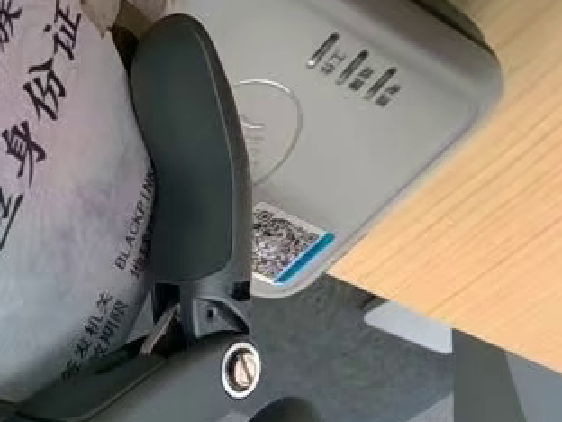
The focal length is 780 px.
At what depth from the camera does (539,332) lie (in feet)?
1.004

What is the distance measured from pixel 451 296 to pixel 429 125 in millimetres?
113

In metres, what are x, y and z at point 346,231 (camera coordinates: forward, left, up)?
(0.193, -0.015, -0.005)

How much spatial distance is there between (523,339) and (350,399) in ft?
5.271

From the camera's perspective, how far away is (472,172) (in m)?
0.236

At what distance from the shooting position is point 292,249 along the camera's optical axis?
0.630 ft

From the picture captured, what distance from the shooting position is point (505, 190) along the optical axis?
0.802 ft

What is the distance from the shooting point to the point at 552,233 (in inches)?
10.39

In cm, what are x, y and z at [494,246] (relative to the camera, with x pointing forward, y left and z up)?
(26.2, -6.8, -1.2)

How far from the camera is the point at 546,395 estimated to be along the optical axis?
1389mm

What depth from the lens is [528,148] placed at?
0.767 ft

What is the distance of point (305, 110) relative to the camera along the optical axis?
0.555ft

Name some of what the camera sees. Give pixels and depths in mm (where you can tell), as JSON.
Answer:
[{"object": "card reader", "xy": [355, 53], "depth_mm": 163}, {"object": "ID card", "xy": [22, 125]}]
